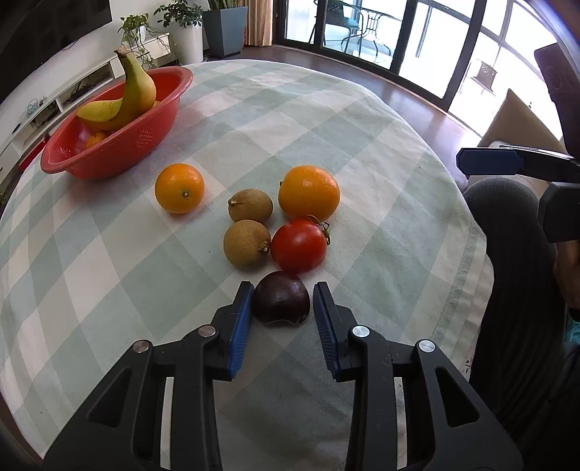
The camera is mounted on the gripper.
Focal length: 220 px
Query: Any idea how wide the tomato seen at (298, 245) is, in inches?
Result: 1.3 in
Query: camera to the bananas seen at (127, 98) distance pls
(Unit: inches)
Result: 5.0 in
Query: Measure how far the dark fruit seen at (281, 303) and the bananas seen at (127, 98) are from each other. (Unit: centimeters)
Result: 19.7 cm
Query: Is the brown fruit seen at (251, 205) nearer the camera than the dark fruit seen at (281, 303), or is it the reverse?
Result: the dark fruit
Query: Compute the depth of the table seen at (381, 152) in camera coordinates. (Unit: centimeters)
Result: 20.7 cm
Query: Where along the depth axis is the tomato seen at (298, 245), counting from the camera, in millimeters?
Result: 121 mm
